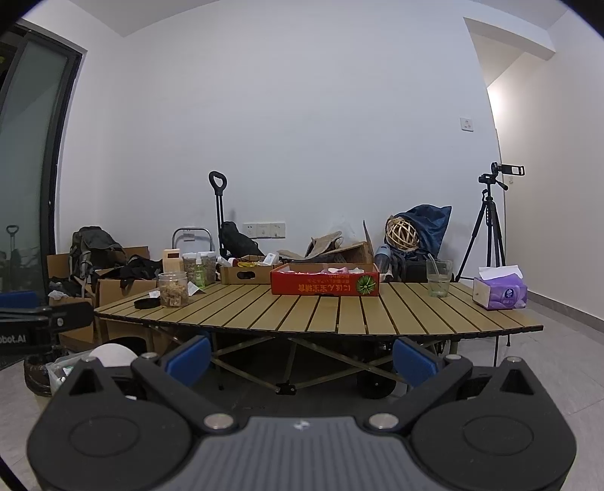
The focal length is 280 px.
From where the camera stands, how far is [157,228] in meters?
1.707

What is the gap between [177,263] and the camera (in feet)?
3.125

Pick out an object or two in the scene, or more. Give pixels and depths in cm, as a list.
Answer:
- purple tissue pack (500, 293): 56.9 cm
- slatted wooden table (321, 314): 64.8 cm
- red cardboard box (325, 284): 81.4 cm

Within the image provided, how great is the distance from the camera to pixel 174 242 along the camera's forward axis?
1.701 m

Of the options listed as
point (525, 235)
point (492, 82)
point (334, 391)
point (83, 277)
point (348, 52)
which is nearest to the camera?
point (334, 391)

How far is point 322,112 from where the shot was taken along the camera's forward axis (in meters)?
1.479

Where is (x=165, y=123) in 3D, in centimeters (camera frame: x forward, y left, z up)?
(159.7, 96.5, 104.7)

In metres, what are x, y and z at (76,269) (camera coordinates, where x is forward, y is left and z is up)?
(1.358, 1.444, 0.020)

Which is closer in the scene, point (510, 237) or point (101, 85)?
point (101, 85)

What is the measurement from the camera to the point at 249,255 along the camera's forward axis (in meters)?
1.317

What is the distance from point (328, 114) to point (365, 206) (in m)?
0.604

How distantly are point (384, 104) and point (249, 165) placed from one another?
90.9 centimetres

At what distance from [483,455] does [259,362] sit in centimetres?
69.5

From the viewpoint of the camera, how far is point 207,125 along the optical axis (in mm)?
1571

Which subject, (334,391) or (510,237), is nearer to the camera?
(334,391)

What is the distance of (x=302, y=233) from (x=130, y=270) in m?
0.959

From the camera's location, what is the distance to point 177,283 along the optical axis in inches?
27.97

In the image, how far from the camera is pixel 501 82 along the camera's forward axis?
2.099 meters
